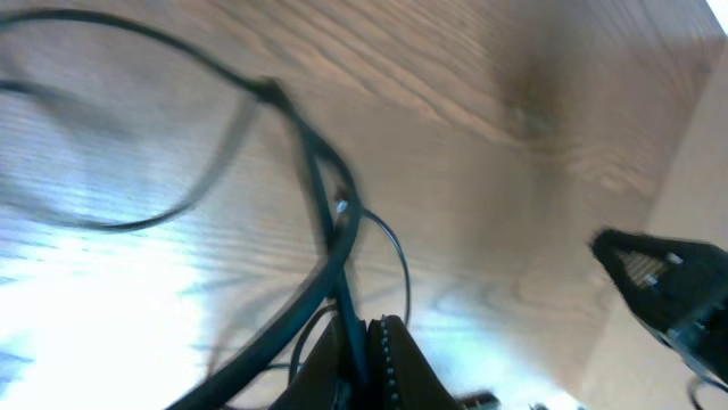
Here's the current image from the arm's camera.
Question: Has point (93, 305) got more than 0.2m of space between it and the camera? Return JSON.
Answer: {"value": true}

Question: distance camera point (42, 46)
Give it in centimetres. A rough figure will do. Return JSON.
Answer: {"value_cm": 21}

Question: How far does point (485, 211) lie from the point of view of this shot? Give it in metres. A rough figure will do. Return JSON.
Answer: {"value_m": 0.47}

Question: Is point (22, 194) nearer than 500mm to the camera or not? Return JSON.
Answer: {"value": true}

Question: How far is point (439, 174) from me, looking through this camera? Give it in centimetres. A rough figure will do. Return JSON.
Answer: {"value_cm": 41}

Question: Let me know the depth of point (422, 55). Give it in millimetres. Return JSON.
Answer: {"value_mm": 351}

